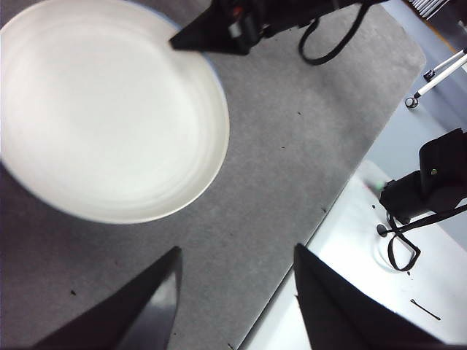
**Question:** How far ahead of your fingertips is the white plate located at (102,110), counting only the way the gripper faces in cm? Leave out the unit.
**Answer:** 20.0

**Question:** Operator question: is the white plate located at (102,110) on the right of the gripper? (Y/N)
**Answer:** N

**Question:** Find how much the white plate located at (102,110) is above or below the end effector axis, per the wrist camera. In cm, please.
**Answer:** 2.0 up

